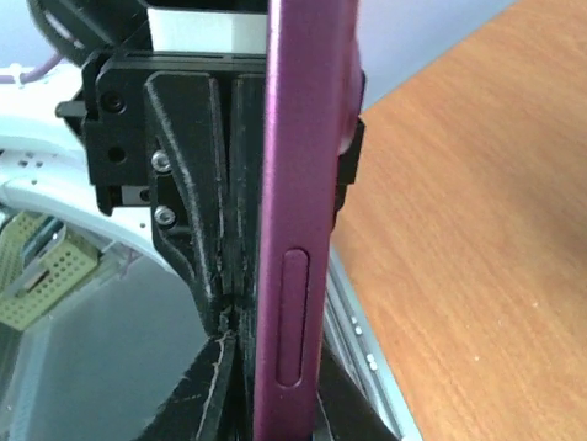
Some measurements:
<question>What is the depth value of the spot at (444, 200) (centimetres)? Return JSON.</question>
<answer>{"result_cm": 49.4}</answer>
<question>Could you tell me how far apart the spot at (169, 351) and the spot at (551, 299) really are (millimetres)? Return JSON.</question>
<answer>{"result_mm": 423}</answer>
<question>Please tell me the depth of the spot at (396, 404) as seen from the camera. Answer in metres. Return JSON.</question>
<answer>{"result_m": 0.401}</answer>
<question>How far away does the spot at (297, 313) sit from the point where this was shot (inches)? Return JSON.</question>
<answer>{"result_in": 2.2}</answer>
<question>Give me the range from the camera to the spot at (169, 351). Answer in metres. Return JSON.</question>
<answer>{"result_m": 0.598}</answer>
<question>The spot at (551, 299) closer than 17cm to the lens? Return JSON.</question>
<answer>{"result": false}</answer>
